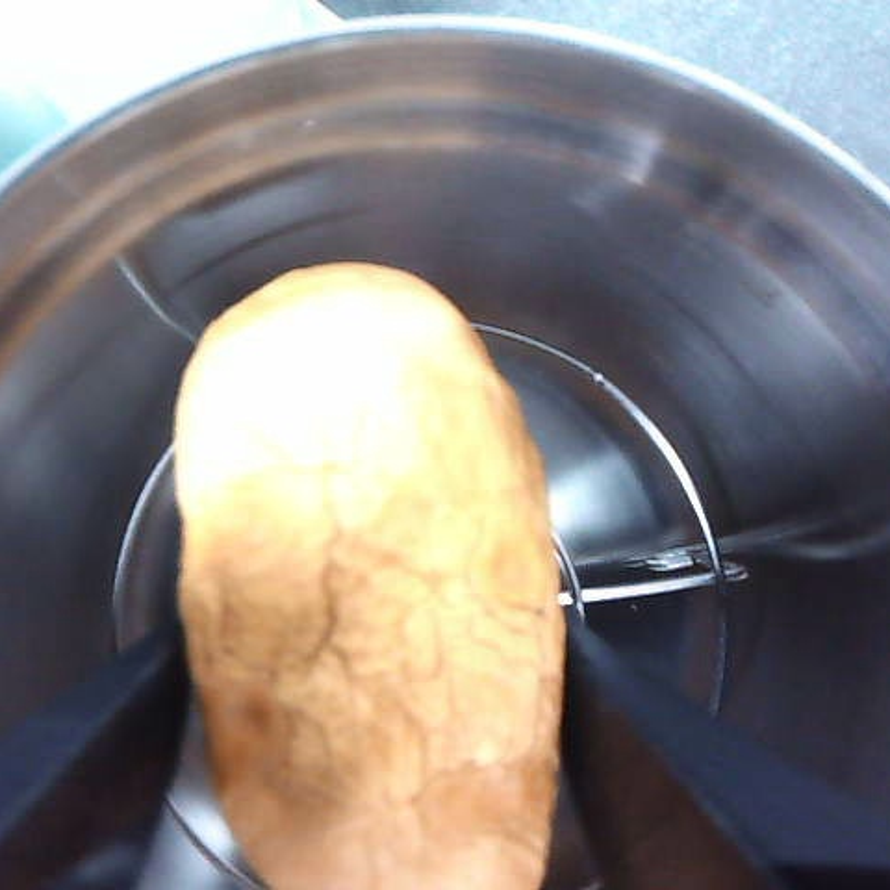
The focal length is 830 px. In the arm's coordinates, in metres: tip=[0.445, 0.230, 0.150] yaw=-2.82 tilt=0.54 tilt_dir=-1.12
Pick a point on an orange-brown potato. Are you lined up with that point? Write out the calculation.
Orange-brown potato: at (362, 594)
Going straight down, the gripper lands at: (373, 643)
Gap right in the picture ≈ 0.000 m
Gap up in the picture ≈ 0.007 m
Picture right, in the arm's axes = (cos(yaw), sin(yaw)) = (cos(-2.82), sin(-2.82)) = (-0.949, -0.316)
Picture up, in the arm's axes = (-sin(yaw), cos(yaw)) = (0.316, -0.949)
Move = gap right × picture right + gap up × picture up = 0.000 × (-0.949, -0.316) + 0.007 × (0.316, -0.949) = (0.002, -0.007) m
Target = tip + move = (0.445, 0.230) + (0.002, -0.007) = (0.447, 0.223) m
Length of the move = √(0.002² + (-0.007)²) = 0.007 m
Lined up (within 0.02 m)? 0.007 < 0.02, so yes
